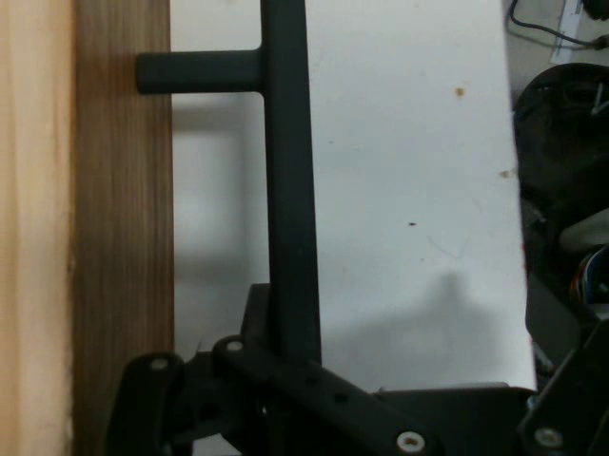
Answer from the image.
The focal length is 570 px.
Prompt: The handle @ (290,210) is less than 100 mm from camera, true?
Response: No.

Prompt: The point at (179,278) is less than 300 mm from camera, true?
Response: Yes.

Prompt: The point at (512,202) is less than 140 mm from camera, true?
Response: No.

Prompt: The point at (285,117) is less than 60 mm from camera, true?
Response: No.

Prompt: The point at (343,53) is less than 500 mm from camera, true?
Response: Yes.

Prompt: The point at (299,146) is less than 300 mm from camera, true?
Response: Yes.

